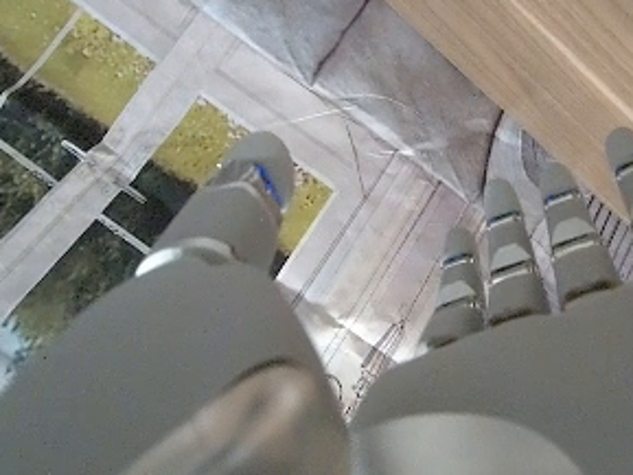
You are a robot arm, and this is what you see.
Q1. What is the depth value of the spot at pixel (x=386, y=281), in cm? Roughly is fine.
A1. around 45 cm

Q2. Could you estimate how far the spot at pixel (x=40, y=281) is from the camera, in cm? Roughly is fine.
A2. around 46 cm

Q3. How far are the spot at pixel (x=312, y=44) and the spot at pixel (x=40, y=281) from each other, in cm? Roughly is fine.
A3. around 29 cm

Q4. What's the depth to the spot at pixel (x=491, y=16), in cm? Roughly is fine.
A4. around 34 cm

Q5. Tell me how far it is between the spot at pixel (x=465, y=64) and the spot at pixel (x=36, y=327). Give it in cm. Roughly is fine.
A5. around 41 cm

